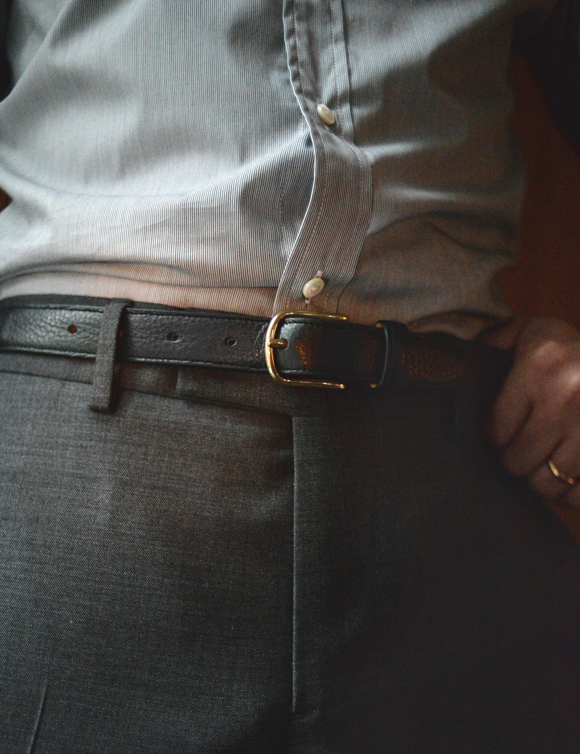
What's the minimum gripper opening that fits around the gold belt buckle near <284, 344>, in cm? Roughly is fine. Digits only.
4
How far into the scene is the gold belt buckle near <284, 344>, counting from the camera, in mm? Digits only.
340
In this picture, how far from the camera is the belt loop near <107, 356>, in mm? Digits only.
346
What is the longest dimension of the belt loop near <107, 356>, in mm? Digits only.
55
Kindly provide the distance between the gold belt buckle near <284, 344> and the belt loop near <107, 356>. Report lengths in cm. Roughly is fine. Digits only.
9
